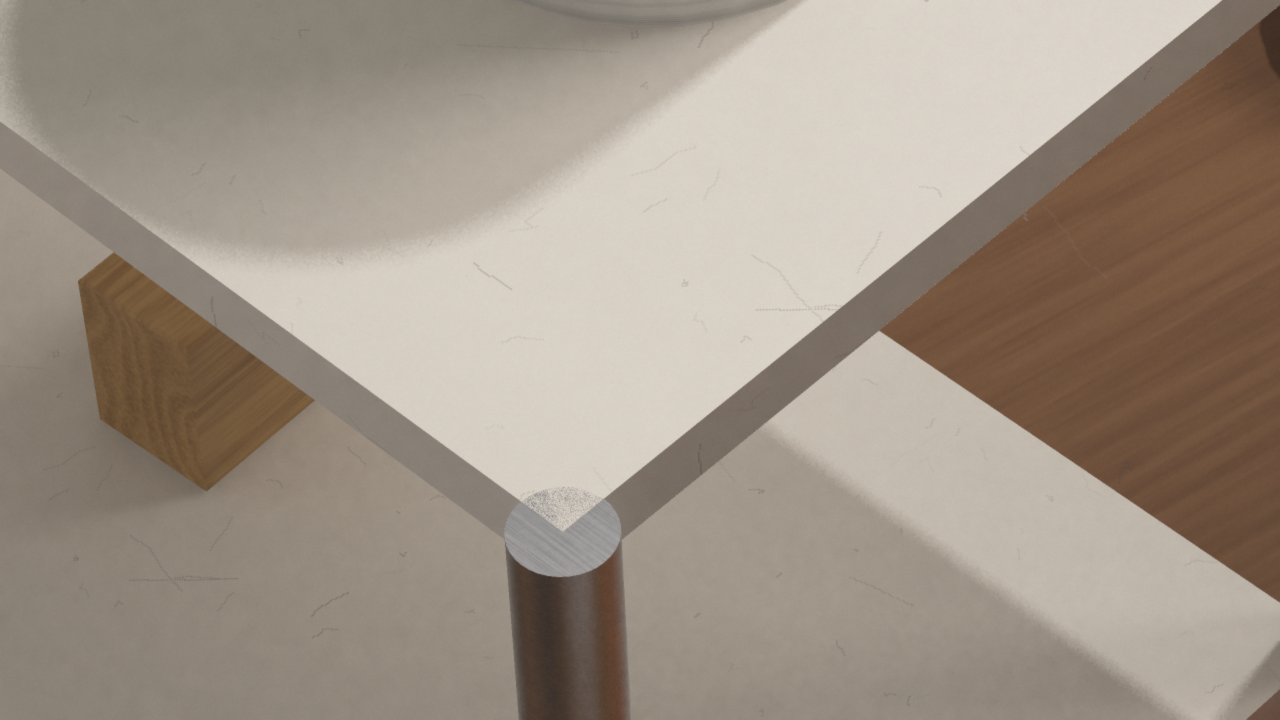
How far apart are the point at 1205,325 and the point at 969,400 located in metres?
0.06

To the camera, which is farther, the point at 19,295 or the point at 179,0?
the point at 19,295

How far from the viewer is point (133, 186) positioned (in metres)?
0.86

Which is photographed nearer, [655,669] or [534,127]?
[534,127]

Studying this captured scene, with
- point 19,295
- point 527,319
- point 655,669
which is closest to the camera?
point 527,319

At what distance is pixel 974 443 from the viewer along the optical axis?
109.9cm

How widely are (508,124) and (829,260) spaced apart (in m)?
0.06

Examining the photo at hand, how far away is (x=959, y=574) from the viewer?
3.533 feet

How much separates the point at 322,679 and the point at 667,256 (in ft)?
0.77

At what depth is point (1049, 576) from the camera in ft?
3.53

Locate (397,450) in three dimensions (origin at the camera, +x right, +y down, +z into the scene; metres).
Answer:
(-0.037, 0.014, 0.840)

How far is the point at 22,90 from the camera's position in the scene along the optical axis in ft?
2.89

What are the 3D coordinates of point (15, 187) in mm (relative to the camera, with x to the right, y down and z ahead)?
(-131, -36, 1155)

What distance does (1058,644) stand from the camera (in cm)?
106.4

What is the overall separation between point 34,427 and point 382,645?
0.09 metres

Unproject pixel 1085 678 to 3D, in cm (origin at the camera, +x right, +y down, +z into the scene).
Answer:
(8.5, 6.1, 105.9)

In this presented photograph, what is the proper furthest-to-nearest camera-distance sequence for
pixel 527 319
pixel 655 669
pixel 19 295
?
pixel 19 295 > pixel 655 669 > pixel 527 319

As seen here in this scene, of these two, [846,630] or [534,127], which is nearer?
[534,127]

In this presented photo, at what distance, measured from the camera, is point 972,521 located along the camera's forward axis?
108.6cm

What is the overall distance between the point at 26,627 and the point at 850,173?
274 mm

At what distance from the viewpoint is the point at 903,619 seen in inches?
42.11

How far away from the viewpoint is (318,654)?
3.506 ft

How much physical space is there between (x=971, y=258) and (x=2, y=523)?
0.21 m
